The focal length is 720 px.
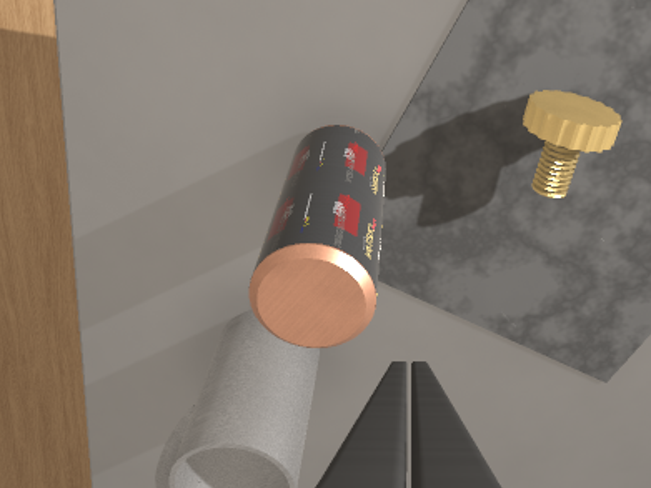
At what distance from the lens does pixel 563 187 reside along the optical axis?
0.372 metres

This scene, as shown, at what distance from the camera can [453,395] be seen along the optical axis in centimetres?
49.8

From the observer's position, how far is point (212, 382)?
42.7cm

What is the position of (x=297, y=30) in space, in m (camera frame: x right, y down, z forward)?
(-0.015, -0.112, 0.377)

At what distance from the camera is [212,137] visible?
41.4 cm

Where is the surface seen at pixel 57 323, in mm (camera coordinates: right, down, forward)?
(-460, 137, 1302)

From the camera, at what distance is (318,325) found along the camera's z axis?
30.4cm

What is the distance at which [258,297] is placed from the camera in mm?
299

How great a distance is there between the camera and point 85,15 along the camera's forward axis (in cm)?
38.6

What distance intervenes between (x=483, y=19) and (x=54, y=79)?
0.852 metres

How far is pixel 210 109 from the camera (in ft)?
1.330
